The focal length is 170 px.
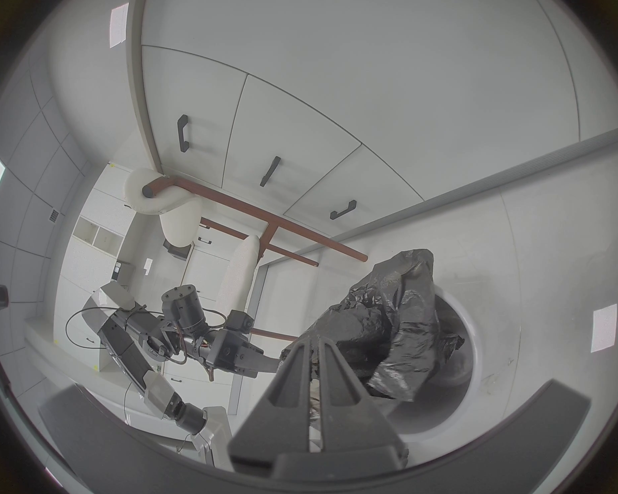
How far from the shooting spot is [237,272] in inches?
16.16

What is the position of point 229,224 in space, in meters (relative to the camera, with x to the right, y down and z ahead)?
(-0.370, -0.104, 0.755)

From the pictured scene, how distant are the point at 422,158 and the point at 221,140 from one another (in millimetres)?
401

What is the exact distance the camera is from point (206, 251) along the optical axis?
142.9 centimetres

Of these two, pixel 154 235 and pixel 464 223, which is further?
pixel 154 235

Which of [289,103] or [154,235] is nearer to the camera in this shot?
[289,103]

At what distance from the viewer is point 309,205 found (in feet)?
1.623

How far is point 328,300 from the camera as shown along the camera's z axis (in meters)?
0.735

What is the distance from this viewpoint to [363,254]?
1.998ft

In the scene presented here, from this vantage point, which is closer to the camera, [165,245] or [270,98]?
[270,98]

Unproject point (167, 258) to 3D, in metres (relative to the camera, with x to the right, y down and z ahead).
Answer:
(-1.685, 0.130, 1.704)

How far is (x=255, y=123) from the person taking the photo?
0.266m

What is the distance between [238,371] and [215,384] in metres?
1.715

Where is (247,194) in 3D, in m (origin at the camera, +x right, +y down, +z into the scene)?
(-0.188, -0.160, 0.499)

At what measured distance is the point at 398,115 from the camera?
0.201m

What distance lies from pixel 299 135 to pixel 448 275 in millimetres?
455

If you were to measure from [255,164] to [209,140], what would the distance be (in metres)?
0.118

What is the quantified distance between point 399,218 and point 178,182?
65.3 centimetres

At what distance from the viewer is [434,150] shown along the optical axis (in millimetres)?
233

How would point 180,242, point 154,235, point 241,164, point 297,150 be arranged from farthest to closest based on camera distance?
point 154,235, point 180,242, point 241,164, point 297,150

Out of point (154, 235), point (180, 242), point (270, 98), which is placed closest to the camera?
point (270, 98)

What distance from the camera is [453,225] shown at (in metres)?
0.370

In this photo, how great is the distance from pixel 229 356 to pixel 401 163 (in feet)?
1.372
